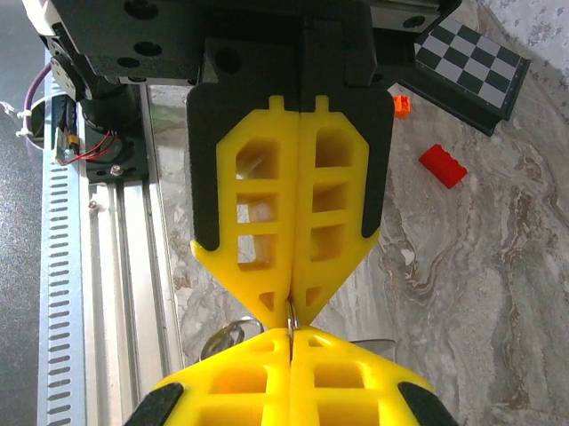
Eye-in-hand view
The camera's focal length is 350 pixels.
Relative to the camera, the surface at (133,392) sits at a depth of 33.2cm.
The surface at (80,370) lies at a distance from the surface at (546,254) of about 59.8cm.
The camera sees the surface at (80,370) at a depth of 33.2cm.
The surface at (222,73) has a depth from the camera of 7.7cm.
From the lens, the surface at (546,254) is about 48.9cm away.
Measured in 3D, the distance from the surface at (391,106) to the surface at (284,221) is 4.0cm.
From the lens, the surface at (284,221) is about 8.7cm away.
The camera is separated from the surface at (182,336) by 36.1cm.
